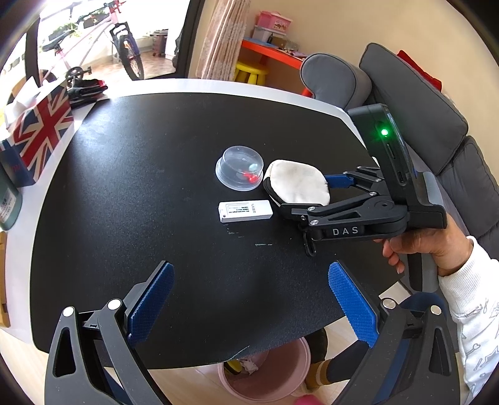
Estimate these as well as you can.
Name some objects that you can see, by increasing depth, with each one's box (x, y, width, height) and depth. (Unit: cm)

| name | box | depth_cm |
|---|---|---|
| small white box | [219, 200, 54, 23] | 19.6 |
| clear plastic container | [216, 146, 48, 45] | 21.1 |
| yellow stool | [234, 61, 35, 25] | 110.1 |

